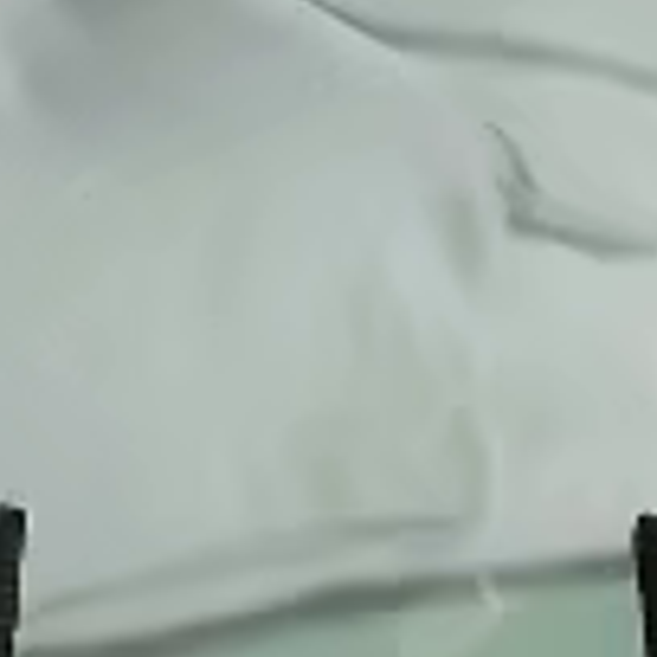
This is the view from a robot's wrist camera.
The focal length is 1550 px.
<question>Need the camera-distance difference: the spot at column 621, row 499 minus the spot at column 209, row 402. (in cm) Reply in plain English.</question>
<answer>Taking the spot at column 209, row 402 as the reference, the spot at column 621, row 499 is farther away by 9.3 centimetres.</answer>
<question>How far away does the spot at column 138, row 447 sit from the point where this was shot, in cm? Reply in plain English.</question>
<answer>As far as I can tell, the spot at column 138, row 447 is 30.0 centimetres from the camera.</answer>
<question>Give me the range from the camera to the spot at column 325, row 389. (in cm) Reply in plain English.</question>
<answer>In this image, the depth of the spot at column 325, row 389 is roughly 32.9 centimetres.</answer>
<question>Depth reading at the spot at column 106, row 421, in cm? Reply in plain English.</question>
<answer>The distance from the camera to the spot at column 106, row 421 is 29.5 centimetres.</answer>
